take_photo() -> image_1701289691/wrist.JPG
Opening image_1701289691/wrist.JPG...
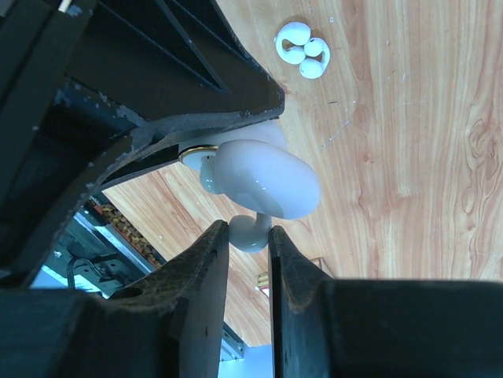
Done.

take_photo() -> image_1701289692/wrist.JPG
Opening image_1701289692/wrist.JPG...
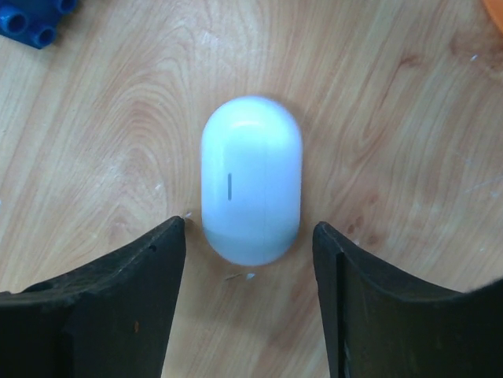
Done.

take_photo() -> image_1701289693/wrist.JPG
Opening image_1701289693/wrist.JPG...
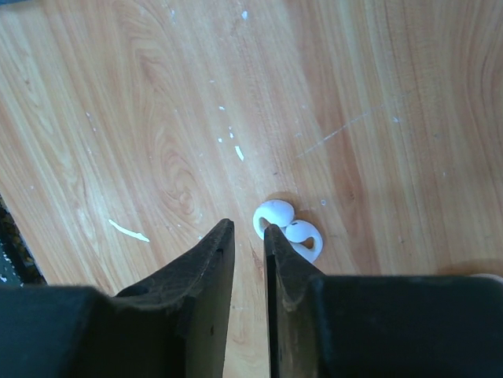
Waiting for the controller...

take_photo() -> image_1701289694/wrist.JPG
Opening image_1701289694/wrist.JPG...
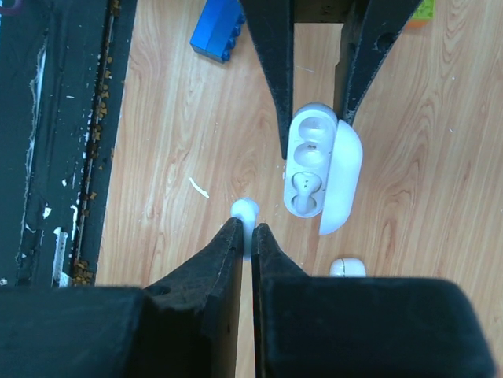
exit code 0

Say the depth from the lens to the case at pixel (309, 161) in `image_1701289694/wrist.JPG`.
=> 17.8 centimetres
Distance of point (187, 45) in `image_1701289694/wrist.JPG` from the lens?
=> 40.7 centimetres
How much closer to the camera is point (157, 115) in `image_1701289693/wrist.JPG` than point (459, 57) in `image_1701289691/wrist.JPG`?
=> 4.2 centimetres
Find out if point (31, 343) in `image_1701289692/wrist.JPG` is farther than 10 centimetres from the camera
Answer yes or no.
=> no
